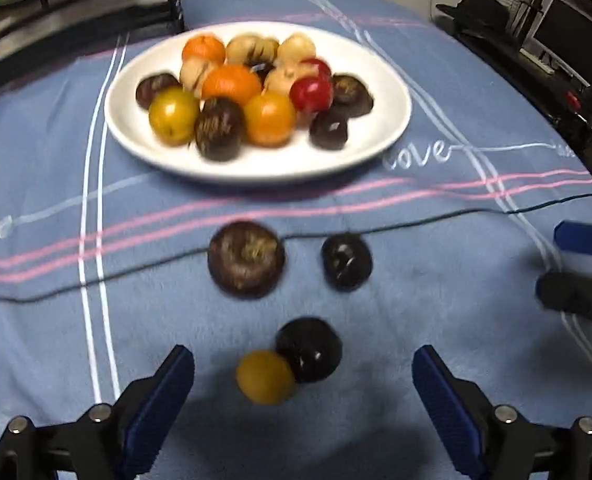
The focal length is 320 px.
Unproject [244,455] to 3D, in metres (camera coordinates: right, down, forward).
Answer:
(-0.025, 0.101, 0.125)

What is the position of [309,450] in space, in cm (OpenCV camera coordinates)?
(0.6, 10.0, 12.9)

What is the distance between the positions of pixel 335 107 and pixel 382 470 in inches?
9.93

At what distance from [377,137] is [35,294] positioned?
0.860 ft

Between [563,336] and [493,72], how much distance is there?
41.5 centimetres

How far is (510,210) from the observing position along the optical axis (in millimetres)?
221

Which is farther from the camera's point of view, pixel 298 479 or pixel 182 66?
pixel 182 66

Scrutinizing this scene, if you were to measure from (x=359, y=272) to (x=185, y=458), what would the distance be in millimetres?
132

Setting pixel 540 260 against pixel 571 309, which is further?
pixel 540 260

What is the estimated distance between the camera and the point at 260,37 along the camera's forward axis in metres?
0.259

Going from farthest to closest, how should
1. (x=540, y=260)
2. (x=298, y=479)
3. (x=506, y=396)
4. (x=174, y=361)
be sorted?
(x=540, y=260) > (x=506, y=396) > (x=298, y=479) > (x=174, y=361)

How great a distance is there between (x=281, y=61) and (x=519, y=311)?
0.302 meters

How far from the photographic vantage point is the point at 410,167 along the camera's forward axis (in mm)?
242

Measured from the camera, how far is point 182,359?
0.100 meters

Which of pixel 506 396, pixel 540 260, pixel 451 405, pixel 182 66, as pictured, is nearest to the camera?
pixel 451 405

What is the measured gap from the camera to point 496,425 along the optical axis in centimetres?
6.1

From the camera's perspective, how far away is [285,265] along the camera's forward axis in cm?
18.2

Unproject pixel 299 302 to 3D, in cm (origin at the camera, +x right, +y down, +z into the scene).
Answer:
(0.2, 3.4, 17.1)

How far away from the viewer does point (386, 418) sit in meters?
0.139

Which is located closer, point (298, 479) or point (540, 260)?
point (298, 479)

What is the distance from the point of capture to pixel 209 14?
37.9cm

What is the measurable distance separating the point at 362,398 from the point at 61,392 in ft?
0.541

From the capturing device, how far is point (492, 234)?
20.2cm
